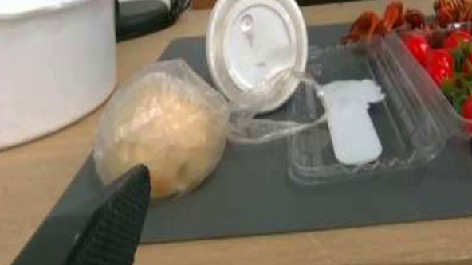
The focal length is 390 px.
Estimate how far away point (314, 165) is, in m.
0.28
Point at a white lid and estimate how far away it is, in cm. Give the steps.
Pixel: (256, 27)
Edge pixels: (206, 55), (300, 12)
Size in the image = √((300 − 206)² + (55 − 12)²) = 103 px
Physical size ≈ 8.8 cm
Depth = focal length × physical size / size in the image = 390 × 8.8 / 103 = 33.3 cm
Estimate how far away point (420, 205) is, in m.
0.24
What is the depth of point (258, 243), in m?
0.22
